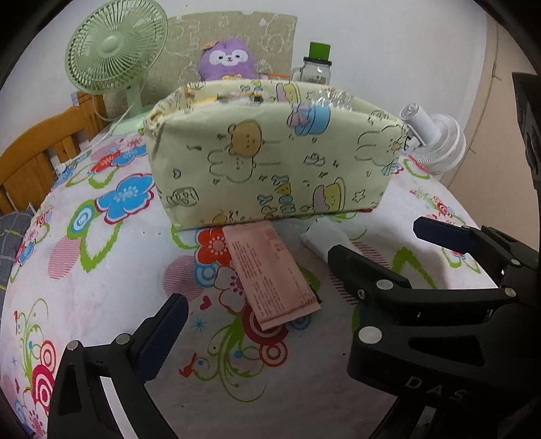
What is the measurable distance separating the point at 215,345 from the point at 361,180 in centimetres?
16.5

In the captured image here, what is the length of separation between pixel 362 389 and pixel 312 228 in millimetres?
123

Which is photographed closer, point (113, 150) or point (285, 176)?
point (285, 176)

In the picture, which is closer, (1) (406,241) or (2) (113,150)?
(1) (406,241)

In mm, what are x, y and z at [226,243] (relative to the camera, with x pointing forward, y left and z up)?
(159, 36, -6)

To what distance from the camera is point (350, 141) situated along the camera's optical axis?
0.417 feet

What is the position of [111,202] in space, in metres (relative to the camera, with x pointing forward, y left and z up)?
(0.184, 0.185, 0.039)

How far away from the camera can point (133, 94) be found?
30.7 centimetres

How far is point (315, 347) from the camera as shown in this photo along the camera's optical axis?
0.115m

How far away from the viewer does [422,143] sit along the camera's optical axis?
1.832 feet

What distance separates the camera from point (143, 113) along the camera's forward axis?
349 mm

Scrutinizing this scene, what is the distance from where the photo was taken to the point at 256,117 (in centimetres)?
10.1

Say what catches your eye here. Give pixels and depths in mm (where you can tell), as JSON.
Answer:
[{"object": "wooden chair", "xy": [37, 159]}, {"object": "pink flat packet", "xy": [271, 280], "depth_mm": 132}, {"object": "pale green cartoon-print fabric box", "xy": [271, 162], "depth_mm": 128}, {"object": "purple plush toy", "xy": [228, 61], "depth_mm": 342}]

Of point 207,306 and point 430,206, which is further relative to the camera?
point 430,206

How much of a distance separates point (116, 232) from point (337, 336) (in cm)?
20.7

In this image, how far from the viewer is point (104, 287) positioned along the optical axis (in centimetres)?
12.3

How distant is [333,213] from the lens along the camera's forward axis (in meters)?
0.192

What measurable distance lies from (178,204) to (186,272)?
50 millimetres
